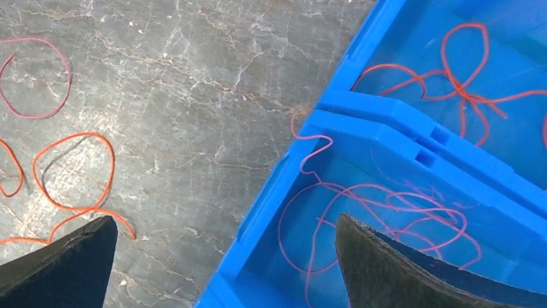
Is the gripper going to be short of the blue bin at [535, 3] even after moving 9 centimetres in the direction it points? yes
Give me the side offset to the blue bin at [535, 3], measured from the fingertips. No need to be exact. Estimate: 22 centimetres right.
